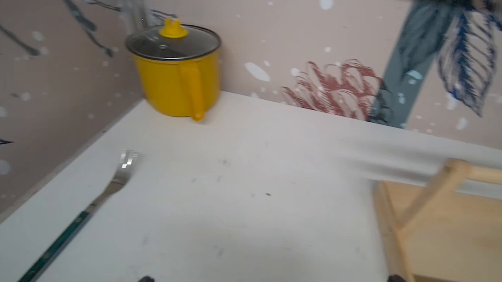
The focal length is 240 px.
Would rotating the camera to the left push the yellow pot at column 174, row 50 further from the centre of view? No
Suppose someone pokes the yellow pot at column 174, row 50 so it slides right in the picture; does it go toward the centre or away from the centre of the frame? Toward the centre
